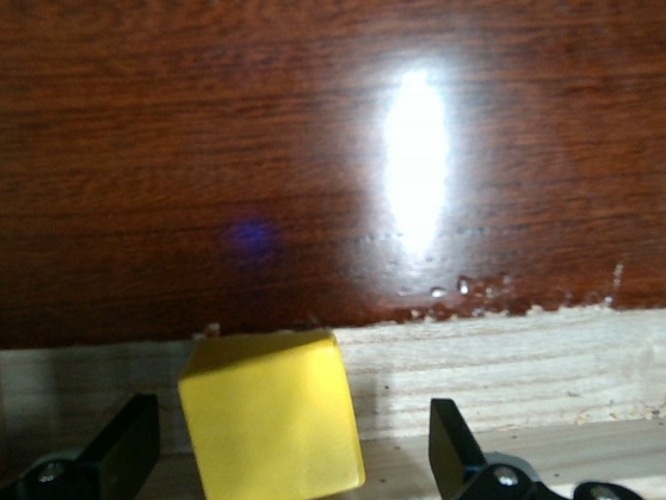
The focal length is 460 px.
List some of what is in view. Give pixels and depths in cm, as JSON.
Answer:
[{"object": "yellow block", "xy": [272, 425], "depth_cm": 14.1}]

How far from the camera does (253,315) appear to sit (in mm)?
98

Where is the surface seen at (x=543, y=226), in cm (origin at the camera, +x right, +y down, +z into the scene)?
(4.7, -0.5, 10.3)

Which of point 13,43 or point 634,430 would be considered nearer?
point 13,43

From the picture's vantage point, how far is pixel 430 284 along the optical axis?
0.102 metres

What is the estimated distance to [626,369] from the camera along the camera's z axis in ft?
0.691

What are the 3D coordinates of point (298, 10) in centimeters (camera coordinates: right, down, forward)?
(-0.7, -4.9, 9.3)

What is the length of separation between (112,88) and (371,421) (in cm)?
16.3

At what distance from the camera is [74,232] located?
9.3cm

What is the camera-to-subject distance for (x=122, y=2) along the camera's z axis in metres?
0.090

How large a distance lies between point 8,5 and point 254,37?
4.8 centimetres

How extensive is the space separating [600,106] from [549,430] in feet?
0.515

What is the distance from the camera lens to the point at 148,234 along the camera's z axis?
0.310 feet

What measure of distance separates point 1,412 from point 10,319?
11.7 centimetres

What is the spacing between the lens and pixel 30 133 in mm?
90

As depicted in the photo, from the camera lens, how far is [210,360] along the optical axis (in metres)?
0.143

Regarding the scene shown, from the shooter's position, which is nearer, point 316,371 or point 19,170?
point 19,170

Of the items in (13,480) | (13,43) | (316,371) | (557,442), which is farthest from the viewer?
(557,442)
